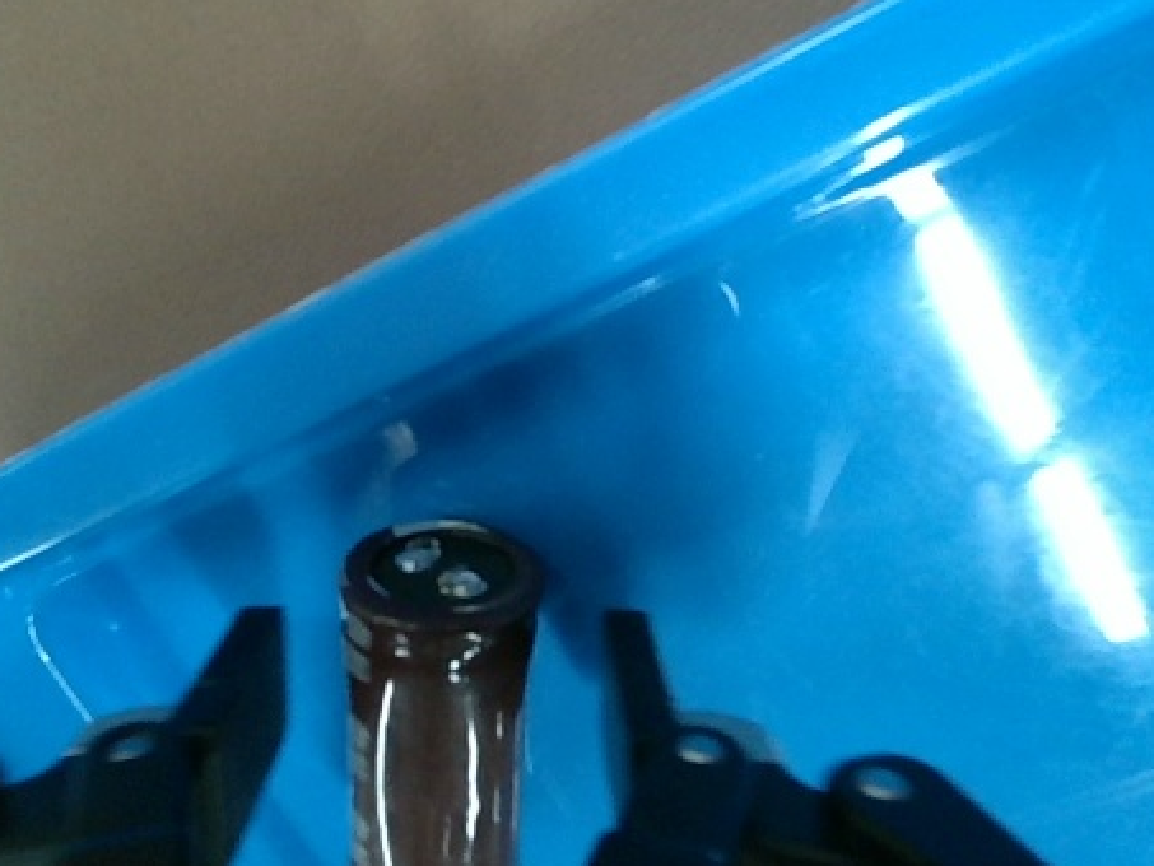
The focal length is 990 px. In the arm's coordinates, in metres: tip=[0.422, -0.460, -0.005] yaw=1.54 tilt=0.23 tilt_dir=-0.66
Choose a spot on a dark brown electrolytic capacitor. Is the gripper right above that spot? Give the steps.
Dark brown electrolytic capacitor: pixel (436, 719)
Spot straight below the gripper: (440, 694)
Gap right in the picture ~ 0.007 m
Gap up in the picture ~ 0.022 m (as if seen from straight overhead; perspective puts the point's pixel below the landing spot)
Picture right, in the arm's axes = (cos(yaw), sin(yaw)) = (cos(1.54), sin(1.54)) = (0.031, 1.000)
Picture up, in the arm's axes = (-sin(yaw), cos(yaw)) = (-1.000, 0.031)
Move = gap right * picture right + gap up * picture up = 0.007 * (0.031, 1.000) + 0.022 * (-1.000, 0.031) = (-0.022, 0.008) m
Target = tip + move = (0.422, -0.460) + (-0.022, 0.008) = (0.400, -0.452) m
Distance to move = sqrt((-0.022)**2 + 0.008**2) = 0.023 m
Lined up (within 0.02 m)? 0.023 >= 0.02, so no
